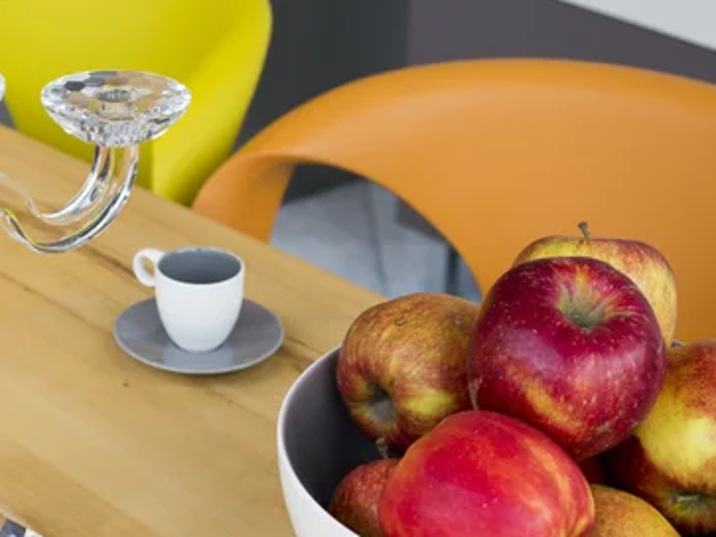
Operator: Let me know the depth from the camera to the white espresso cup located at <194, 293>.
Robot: About 1.43 m from the camera.
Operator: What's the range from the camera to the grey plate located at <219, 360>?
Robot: The depth is 1.45 m.
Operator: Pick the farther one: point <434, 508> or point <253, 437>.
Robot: Point <253, 437> is further away.
